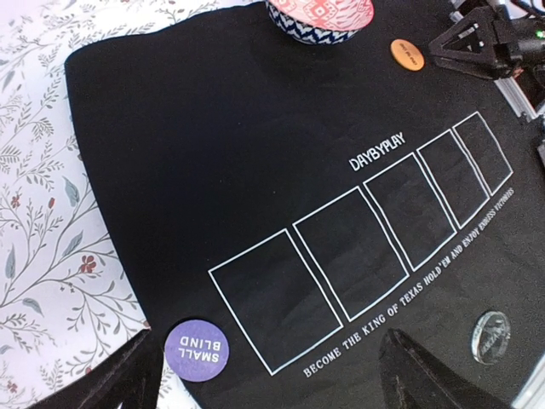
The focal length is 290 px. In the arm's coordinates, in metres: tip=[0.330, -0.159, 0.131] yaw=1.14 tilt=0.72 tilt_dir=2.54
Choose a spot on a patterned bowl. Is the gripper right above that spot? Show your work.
Patterned bowl: pixel (335, 30)
Where the gripper would land: (247, 309)
Error right in the picture ≈ 0.069 m
Error up in the picture ≈ 0.234 m
Picture right, in the arm's axes = (cos(yaw), sin(yaw)) = (cos(1.14), sin(1.14)) = (0.418, 0.909)
Picture up, in the arm's axes = (-sin(yaw), cos(yaw)) = (-0.909, 0.418)
Move = error right · picture right + error up · picture up = 0.069 · (0.418, 0.909) + 0.234 · (-0.909, 0.418) = (-0.184, 0.161) m
Target = tip + move = (0.330, -0.159) + (-0.184, 0.161) = (0.146, 0.002) m
Distance to move = √((-0.184)² + 0.161²) = 0.244 m
Lined up (within 0.02 m)? 0.244 ≥ 0.02, so no
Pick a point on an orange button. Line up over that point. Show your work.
Orange button: pixel (410, 57)
Where the gripper would land: (247, 309)
Error right in the picture ≈ 0.193 m
Error up in the picture ≈ 0.278 m
Picture right, in the arm's axes = (cos(yaw), sin(yaw)) = (cos(1.14), sin(1.14)) = (0.418, 0.909)
Picture up, in the arm's axes = (-sin(yaw), cos(yaw)) = (-0.909, 0.418)
Move = error right · picture right + error up · picture up = 0.193 · (0.418, 0.909) + 0.278 · (-0.909, 0.418) = (-0.172, 0.292) m
Target = tip + move = (0.330, -0.159) + (-0.172, 0.292) = (0.158, 0.133) m
Distance to move = √((-0.172)² + 0.292²) = 0.339 m
Lined up before moving (within 0.02 m)? 0.339 ≥ 0.02, so no
